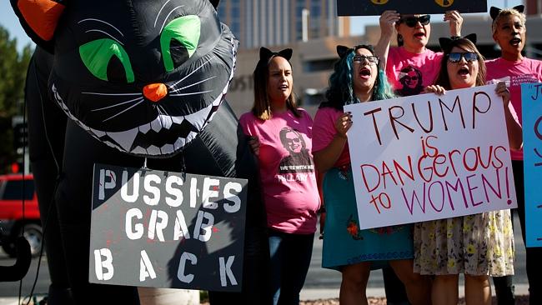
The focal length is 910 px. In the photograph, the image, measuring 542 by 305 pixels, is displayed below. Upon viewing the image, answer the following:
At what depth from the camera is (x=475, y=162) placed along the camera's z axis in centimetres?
469

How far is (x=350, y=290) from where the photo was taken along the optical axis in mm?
4789

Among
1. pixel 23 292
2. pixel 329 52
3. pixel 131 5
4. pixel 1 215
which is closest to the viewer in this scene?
pixel 131 5

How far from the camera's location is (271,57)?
5.16 m

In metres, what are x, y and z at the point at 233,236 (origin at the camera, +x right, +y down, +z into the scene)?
(-0.18, 0.40, 4.39)

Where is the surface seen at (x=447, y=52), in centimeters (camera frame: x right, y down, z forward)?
(93, -53, 480)

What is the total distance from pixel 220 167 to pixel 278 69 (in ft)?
3.19

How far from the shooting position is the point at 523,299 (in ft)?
21.4

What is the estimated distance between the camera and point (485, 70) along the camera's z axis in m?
4.88

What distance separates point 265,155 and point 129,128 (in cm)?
122

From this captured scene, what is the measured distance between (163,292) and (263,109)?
200cm

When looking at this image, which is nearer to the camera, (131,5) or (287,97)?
(131,5)

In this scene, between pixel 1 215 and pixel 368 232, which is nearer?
pixel 368 232

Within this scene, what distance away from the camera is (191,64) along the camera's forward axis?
387 centimetres

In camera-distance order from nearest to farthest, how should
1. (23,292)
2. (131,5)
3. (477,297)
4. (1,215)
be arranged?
(131,5)
(477,297)
(23,292)
(1,215)

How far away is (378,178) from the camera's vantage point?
15.4 ft

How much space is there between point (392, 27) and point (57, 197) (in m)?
2.02

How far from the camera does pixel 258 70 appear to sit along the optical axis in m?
5.14

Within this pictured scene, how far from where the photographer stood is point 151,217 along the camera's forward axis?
427 cm

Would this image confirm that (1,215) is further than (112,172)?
Yes

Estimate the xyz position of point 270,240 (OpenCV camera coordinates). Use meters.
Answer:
(0.00, 0.47, 4.86)

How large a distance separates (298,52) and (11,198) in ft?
131

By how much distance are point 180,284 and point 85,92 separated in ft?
3.50
